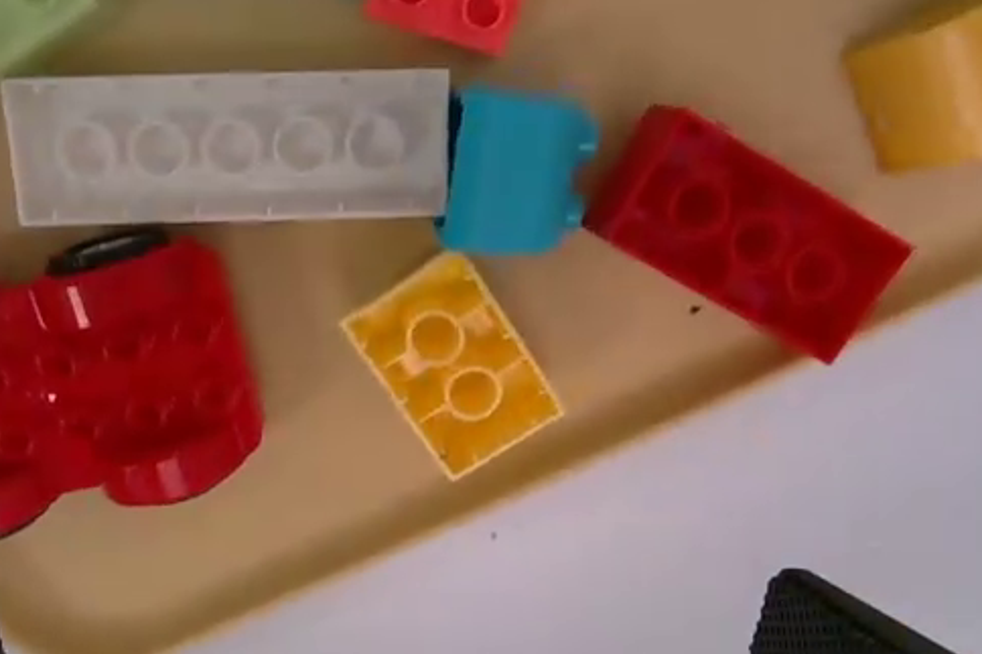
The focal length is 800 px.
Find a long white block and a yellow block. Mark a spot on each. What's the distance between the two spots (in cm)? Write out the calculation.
Long white block: pixel (232, 147), depth ≈ 17.8 cm
Yellow block: pixel (453, 366), depth ≈ 18.6 cm
Gap across the image ≈ 7.1 cm
Depth gap = 18.6 - 17.8 = 0.8 cm
Distance = √(gap across the image² + depth gap²) = √(7.1² + 0.8²) = 7.1 cm
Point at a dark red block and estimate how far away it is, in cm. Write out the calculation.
Position in the image: (747, 230)
Edge pixels: (619, 156), (869, 311)
Span in pixels = √((869 - 619)² + (311 - 156)²) = 294 px
True span ≈ 6.8 cm
Distance = focal length × true span / span in pixels = 800 × 6.8 / 294 = 18.5 cm
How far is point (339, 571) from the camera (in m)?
0.224
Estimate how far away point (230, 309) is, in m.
0.189
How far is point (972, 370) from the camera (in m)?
0.214
